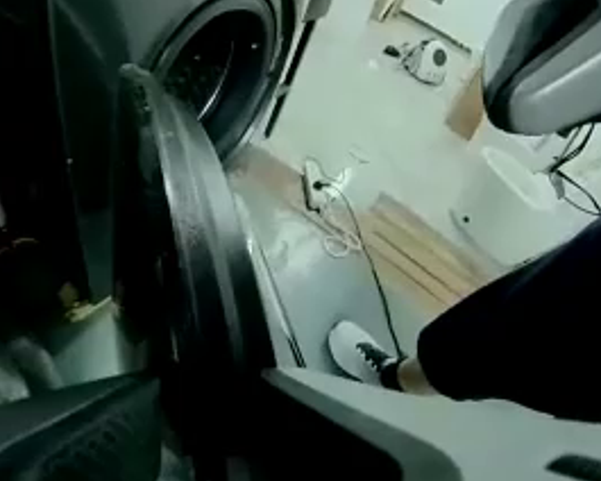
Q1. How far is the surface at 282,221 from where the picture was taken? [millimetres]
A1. 1090

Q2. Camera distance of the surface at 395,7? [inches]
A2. 180.1

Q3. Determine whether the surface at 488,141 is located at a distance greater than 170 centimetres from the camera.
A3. yes

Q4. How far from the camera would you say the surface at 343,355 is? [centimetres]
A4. 86.3

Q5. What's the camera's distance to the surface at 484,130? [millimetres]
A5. 2457

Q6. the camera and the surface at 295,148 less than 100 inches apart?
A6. yes

